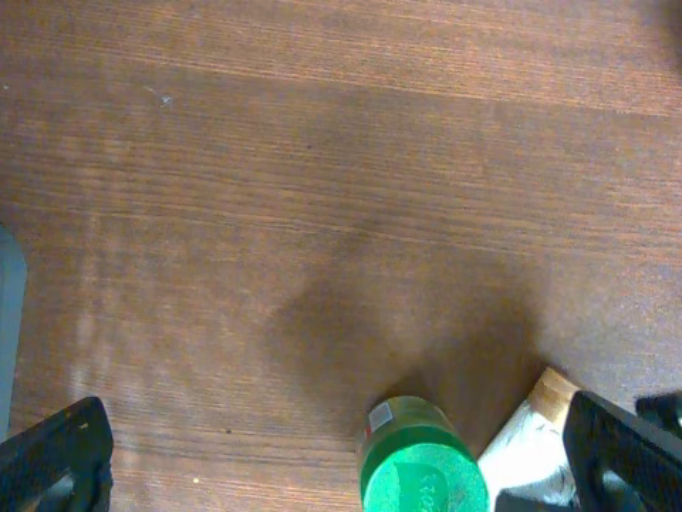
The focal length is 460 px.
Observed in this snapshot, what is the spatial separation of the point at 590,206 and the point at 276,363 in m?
0.244

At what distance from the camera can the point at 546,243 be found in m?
0.321

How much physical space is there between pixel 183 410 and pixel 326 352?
107 mm

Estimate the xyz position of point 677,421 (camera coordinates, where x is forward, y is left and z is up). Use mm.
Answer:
(212, -156, -77)

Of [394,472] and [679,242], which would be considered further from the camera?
[679,242]

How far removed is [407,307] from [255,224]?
0.120m

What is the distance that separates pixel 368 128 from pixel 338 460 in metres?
0.231

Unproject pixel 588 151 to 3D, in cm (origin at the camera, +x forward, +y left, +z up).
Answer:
(32.1, -17.3, 7.3)

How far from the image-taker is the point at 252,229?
32.0 centimetres

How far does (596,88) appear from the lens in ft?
1.055

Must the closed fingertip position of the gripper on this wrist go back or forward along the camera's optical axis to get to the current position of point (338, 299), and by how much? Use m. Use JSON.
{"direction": "forward", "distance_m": 0.225}

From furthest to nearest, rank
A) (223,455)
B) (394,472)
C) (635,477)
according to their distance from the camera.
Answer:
(223,455), (394,472), (635,477)

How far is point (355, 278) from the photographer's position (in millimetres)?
320

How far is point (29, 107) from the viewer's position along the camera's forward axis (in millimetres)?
320

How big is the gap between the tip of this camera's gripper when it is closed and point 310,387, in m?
0.233

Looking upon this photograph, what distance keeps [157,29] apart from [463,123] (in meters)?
0.225

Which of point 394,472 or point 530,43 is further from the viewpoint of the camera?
point 530,43

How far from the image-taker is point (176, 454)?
31.9 cm

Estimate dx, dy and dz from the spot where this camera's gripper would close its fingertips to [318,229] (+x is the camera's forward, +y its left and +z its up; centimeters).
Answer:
(22.5, 1.4, 5.2)

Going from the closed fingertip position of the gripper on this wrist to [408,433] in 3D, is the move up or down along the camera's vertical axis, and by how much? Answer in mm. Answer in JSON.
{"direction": "down", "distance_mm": 62}

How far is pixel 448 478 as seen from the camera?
0.776 feet

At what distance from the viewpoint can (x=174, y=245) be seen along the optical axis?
12.60 inches

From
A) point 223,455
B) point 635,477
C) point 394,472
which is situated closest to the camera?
point 635,477

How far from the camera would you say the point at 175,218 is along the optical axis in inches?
12.61

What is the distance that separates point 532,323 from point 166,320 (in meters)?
0.254

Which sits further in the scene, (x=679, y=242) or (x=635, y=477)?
(x=679, y=242)

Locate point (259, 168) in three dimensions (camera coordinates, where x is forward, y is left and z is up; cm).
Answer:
(32.1, 5.7, 6.1)
